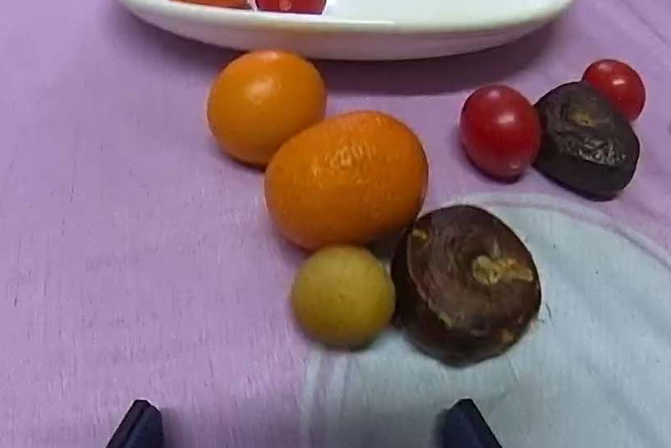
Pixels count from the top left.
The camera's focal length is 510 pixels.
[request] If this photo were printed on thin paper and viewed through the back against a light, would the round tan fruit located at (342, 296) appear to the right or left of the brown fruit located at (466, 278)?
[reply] Right.
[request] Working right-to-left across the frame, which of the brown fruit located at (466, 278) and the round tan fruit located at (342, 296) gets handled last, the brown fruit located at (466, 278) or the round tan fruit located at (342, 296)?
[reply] The round tan fruit.
